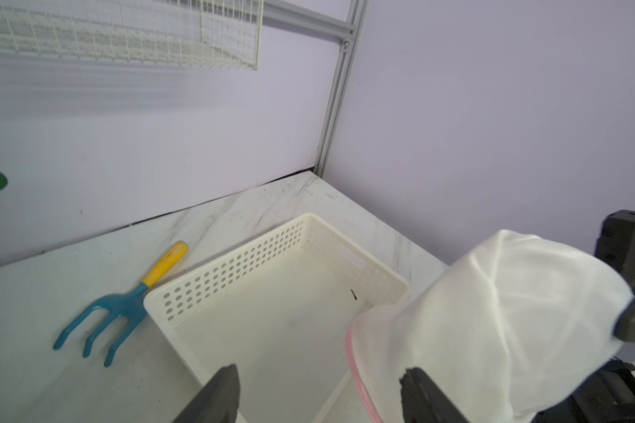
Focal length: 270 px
### Please report the left/right offset of the basket at pixel (263,310) from the gripper.
0.105 metres left.

### Is the basket at pixel (263,310) still farther away than 0.2 metres along the line the tool tip is pointing? (Y/N)
Y.

